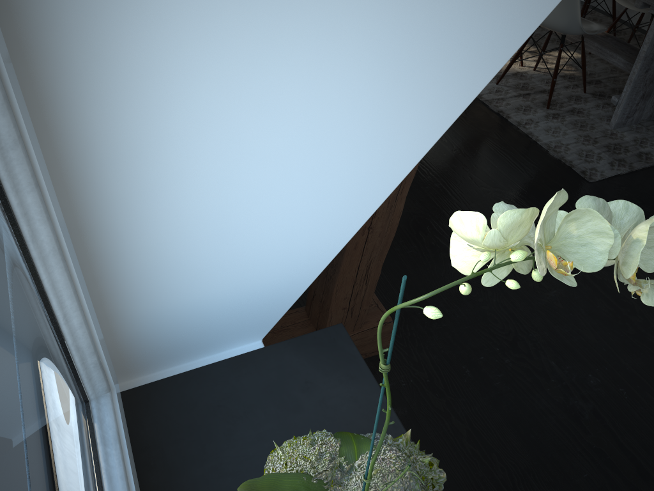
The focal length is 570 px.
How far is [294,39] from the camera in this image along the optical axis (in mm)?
524

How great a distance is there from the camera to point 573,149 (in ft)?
9.97

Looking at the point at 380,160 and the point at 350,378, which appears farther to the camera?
the point at 350,378

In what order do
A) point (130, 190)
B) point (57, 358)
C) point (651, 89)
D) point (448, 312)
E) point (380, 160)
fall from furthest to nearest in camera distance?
point (57, 358) > point (651, 89) > point (448, 312) > point (380, 160) > point (130, 190)

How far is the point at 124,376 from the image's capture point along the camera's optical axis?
0.71 m

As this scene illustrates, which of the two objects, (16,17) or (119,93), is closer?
(16,17)

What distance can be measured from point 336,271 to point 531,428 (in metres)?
0.80

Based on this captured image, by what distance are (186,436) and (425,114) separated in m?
0.47

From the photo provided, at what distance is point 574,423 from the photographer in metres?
1.79

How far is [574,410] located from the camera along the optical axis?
1.83 metres

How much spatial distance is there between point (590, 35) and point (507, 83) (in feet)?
2.08

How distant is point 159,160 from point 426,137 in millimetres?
309

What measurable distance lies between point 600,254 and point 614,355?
195 centimetres

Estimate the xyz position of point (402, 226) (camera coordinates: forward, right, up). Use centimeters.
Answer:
(250, 33, 9)

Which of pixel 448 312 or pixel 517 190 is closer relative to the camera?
pixel 448 312

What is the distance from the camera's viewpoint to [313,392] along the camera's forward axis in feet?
2.37

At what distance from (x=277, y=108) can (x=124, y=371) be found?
1.26 ft

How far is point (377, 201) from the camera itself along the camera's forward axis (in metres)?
0.70

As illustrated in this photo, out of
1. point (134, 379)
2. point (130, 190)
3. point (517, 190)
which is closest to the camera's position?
point (130, 190)

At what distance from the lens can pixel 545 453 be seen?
1.71 metres

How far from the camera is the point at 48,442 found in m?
4.36

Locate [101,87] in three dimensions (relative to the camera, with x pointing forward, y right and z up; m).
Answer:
(0.48, -0.19, 0.13)

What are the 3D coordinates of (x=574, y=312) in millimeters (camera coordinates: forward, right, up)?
(2153, 941, -254)
